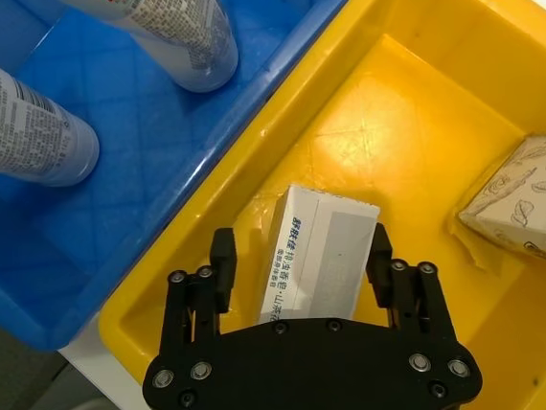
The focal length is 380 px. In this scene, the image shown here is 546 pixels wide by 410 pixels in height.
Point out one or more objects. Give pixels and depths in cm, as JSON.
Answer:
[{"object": "boxy cream carton", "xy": [327, 260], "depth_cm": 12.4}]

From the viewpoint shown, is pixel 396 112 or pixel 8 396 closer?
pixel 396 112

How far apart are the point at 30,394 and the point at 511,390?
3.679 feet

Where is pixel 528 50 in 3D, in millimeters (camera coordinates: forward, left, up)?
(169, -119, 72)

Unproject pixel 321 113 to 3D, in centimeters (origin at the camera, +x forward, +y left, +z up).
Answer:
(23.3, -3.0, 5.7)

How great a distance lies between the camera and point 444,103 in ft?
0.739

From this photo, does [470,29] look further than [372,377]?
Yes

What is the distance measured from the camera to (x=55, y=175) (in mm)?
214

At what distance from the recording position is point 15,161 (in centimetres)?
18.1

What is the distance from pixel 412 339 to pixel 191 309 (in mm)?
80

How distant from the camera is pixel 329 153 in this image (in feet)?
0.758

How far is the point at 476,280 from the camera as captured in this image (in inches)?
8.59

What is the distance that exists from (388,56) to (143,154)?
16.7 centimetres

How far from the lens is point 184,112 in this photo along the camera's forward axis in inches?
9.49

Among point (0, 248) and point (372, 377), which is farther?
point (0, 248)

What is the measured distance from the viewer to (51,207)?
248mm

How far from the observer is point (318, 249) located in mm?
123

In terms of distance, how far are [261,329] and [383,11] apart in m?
0.171
